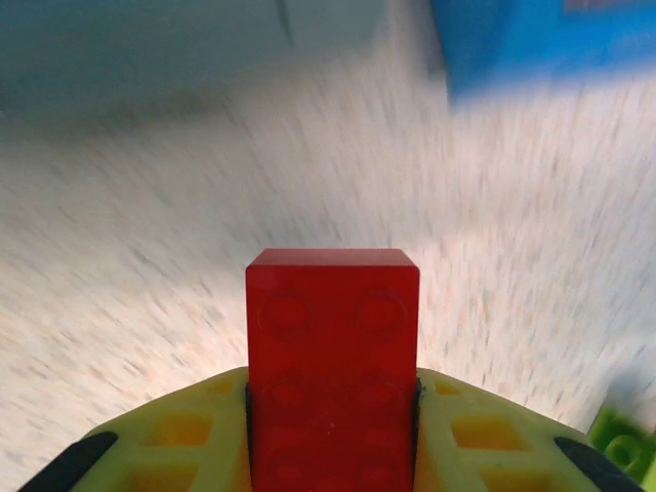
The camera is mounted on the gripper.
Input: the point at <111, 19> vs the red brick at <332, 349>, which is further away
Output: point at <111, 19>
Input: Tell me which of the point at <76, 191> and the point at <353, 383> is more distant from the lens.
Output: point at <76, 191>
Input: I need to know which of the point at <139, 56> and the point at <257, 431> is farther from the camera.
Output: point at <139, 56>
